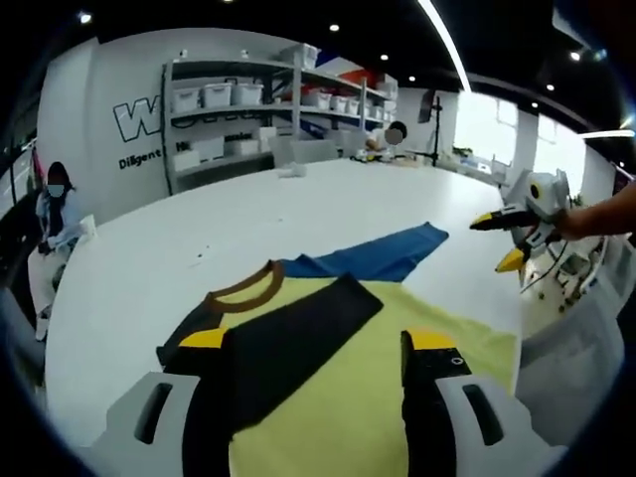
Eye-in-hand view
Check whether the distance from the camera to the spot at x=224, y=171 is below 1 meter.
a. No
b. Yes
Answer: a
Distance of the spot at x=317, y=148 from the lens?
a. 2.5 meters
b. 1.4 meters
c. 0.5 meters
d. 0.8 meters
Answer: b
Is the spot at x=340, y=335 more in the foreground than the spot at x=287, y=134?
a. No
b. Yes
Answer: b
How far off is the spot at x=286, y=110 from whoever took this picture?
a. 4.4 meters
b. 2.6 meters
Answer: b
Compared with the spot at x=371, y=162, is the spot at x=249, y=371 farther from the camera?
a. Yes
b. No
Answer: b
